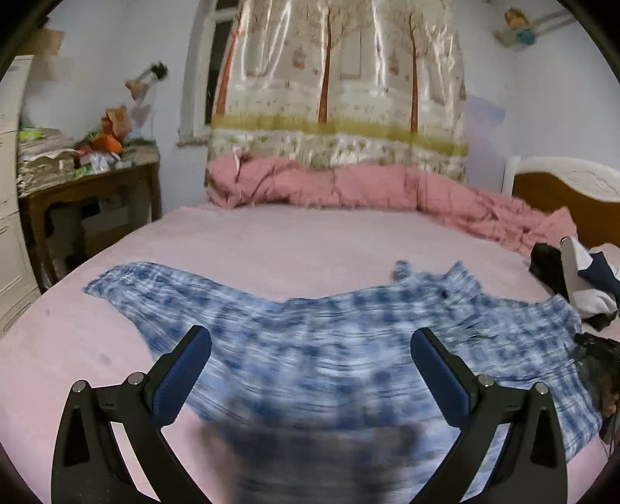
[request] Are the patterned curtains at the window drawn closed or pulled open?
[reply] Mostly drawn closed
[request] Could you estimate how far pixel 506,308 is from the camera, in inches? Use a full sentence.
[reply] The estimated depth of pixel 506,308 from the camera is 14.0 inches.
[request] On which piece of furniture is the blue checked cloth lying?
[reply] On the bed
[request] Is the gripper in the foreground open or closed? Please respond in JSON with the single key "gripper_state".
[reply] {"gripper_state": "open"}
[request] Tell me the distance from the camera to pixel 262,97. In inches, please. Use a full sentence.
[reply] From the viewpoint of this photo, pixel 262,97 is 40.5 inches away.
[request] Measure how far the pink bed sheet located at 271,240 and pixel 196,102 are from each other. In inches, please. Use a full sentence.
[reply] Taking depth into account, the pink bed sheet located at 271,240 and pixel 196,102 are 52.3 inches apart.
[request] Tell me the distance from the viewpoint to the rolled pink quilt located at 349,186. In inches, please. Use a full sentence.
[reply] The range from the camera to the rolled pink quilt located at 349,186 is 38.5 inches.
